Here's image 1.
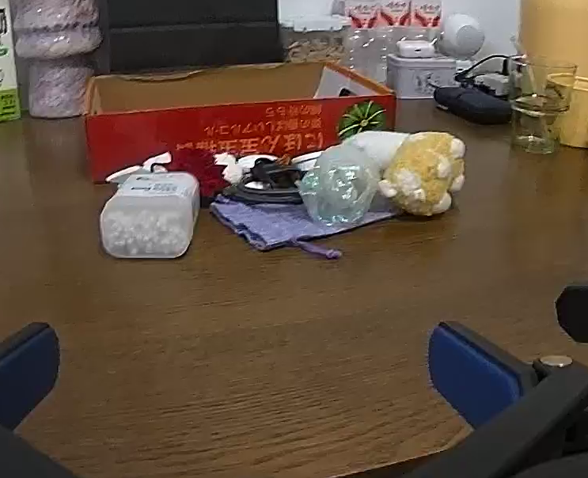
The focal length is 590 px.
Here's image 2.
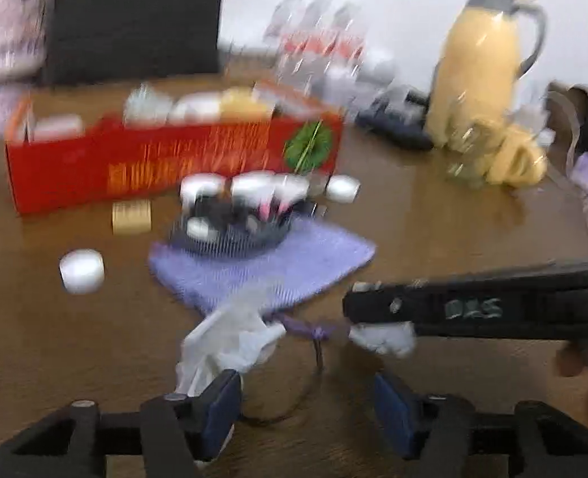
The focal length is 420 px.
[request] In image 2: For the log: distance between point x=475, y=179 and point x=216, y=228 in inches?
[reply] 14.7
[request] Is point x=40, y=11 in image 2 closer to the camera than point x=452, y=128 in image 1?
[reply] Yep
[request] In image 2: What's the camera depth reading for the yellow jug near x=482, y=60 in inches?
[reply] 23.0
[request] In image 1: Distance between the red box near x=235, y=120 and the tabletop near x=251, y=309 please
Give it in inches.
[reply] 10.6
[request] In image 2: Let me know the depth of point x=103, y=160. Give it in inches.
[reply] 12.9
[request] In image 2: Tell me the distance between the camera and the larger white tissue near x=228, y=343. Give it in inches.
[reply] 6.2
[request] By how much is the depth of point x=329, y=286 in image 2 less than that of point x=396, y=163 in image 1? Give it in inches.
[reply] 8.1
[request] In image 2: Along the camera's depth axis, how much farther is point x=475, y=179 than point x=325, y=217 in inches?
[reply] 5.6
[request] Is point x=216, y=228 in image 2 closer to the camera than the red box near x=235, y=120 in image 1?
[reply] Yep
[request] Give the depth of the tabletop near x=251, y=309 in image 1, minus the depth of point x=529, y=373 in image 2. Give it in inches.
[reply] 5.7
